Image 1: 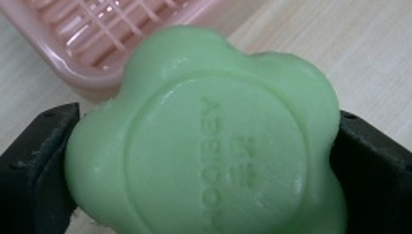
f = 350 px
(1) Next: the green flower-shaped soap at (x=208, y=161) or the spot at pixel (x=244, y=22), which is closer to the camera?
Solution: The green flower-shaped soap at (x=208, y=161)
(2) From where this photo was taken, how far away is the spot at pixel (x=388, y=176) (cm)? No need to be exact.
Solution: 7 cm
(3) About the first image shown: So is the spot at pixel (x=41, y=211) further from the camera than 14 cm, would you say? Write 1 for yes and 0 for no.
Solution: 0
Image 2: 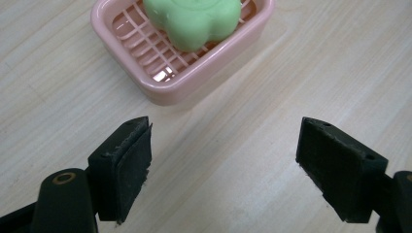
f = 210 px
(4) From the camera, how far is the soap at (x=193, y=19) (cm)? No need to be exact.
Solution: 13 cm
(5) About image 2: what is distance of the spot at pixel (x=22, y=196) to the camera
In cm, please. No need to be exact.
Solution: 15 cm
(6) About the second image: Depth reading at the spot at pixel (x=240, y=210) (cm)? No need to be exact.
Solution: 16 cm
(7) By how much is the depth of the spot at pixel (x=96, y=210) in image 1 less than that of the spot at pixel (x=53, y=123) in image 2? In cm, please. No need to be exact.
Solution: 9 cm
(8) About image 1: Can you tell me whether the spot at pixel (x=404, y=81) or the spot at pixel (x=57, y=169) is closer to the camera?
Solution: The spot at pixel (x=57, y=169)
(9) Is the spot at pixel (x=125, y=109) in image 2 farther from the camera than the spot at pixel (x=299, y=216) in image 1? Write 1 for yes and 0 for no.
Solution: 1
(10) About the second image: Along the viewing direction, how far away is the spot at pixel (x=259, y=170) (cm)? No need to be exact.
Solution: 17 cm
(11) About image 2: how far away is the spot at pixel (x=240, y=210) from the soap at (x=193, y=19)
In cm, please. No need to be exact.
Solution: 14 cm
